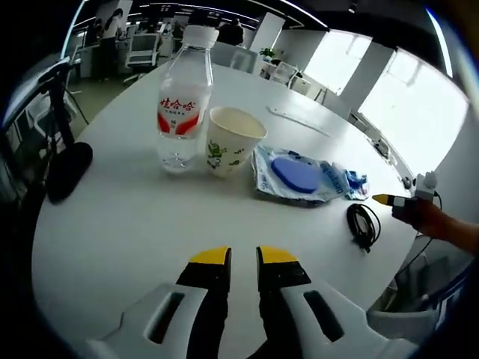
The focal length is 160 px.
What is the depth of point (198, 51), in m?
0.102
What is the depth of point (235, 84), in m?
0.559
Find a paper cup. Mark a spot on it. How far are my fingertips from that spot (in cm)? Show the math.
Where the fingertips would meet: pixel (241, 239), depth ≈ 12.4 cm
Paper cup: pixel (223, 156), depth ≈ 18.7 cm
Ahead = object depth - fingertip depth = 18.7 - 12.4 = 6.3 cm
Right of the fingertips ≈ -2.2 cm
Down from the fingertips ≈ -7.6 cm
Total distance = sqrt(ahead^2 + right^2 + down^2) = sqrt(6.3^2 + (-2.2)^2 + (-7.6)^2) = 10.1 cm
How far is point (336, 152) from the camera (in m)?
0.469
